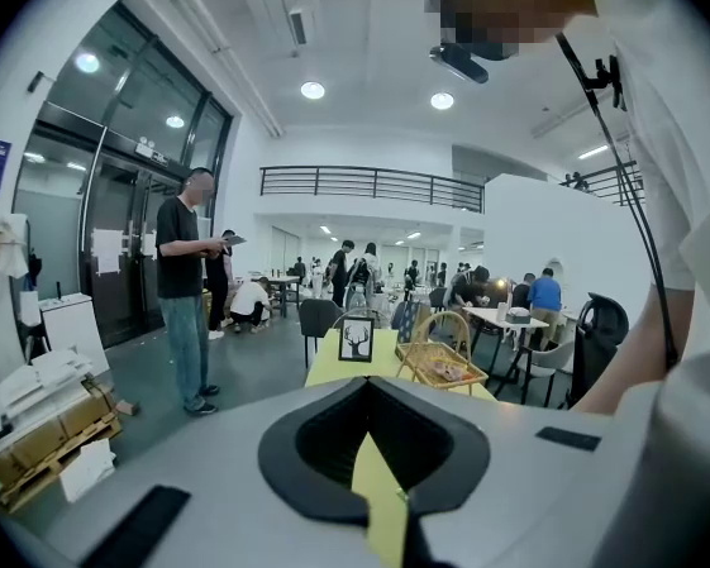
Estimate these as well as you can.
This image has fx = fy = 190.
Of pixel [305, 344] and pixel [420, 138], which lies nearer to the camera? pixel [305, 344]
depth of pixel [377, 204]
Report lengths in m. 4.37
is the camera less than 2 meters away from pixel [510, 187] No
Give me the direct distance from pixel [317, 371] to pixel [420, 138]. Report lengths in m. 6.02
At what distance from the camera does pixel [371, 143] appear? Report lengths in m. 4.38
